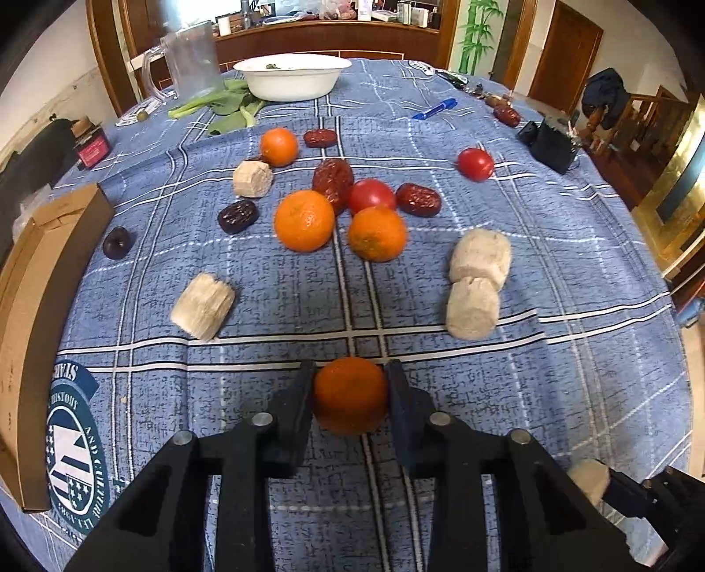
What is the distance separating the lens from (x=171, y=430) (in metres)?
0.105

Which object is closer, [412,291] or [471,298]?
[471,298]

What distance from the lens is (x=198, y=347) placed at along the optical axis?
0.130 metres

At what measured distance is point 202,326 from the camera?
0.117 m

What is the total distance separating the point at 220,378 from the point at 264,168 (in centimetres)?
14.3

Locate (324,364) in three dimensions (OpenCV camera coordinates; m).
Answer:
(-0.013, 0.034, 0.130)

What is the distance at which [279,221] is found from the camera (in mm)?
146

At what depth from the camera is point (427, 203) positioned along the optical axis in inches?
6.56

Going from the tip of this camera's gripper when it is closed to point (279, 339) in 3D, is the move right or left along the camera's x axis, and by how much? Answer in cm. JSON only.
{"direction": "left", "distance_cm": 3.7}

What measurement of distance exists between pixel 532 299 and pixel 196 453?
0.628ft

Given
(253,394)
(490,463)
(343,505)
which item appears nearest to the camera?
(490,463)

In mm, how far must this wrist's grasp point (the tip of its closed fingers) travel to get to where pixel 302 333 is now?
30

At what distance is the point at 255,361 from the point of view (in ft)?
0.422

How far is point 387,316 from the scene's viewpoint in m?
0.143

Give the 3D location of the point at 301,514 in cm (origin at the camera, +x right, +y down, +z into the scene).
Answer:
(-2.3, 10.0, 9.3)

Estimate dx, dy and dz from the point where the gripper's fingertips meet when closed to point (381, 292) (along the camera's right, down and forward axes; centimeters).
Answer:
(1.7, -3.7, 1.9)

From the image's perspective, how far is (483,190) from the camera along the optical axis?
7.86 inches

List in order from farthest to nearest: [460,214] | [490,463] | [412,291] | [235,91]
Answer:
[235,91], [460,214], [412,291], [490,463]

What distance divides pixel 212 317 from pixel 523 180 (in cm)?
27.2

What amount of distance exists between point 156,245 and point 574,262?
33.2 cm

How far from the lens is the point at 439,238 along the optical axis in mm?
171

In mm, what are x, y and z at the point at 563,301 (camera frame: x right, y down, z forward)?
(150, 4, 149)

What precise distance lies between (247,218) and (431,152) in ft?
0.589

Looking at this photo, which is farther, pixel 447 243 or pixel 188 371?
pixel 447 243

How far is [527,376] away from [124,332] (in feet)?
0.815

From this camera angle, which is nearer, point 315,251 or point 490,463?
point 490,463

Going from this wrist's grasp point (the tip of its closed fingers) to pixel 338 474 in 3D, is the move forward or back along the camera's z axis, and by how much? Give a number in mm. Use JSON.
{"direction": "back", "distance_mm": 27}
